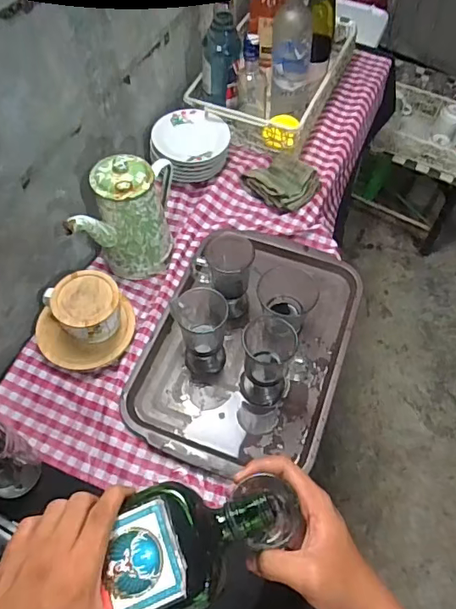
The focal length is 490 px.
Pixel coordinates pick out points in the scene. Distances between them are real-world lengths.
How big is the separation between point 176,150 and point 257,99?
0.716 ft

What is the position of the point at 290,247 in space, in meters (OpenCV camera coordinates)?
(0.117, -0.108, 0.918)

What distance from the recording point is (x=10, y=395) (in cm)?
76.7

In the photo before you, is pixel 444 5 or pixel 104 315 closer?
pixel 104 315

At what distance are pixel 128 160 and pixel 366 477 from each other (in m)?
1.142

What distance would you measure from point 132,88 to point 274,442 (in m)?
0.661

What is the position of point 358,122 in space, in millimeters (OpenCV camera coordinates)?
(290, -403, 1079)

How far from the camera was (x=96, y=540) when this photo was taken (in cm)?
33.2

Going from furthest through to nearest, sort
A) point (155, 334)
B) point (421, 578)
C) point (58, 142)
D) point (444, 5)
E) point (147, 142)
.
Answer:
point (444, 5)
point (421, 578)
point (147, 142)
point (155, 334)
point (58, 142)

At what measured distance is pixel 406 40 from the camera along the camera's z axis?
1836 millimetres

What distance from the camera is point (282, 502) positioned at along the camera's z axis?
0.433m

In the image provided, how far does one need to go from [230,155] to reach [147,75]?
22.1 centimetres

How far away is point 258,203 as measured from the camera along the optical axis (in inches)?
37.67

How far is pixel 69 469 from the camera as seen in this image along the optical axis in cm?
71.3

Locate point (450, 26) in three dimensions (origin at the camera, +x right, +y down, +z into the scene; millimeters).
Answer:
(788, -983, 1723)

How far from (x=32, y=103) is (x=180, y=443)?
1.708 feet

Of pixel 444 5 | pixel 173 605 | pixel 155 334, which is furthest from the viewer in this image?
pixel 444 5

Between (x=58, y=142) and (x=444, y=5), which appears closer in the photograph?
(x=58, y=142)

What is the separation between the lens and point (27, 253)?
30.25 inches

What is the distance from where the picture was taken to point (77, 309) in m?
0.733

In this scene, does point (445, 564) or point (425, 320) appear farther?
point (425, 320)

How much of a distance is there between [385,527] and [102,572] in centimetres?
122.1

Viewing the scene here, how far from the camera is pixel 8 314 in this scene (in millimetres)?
778
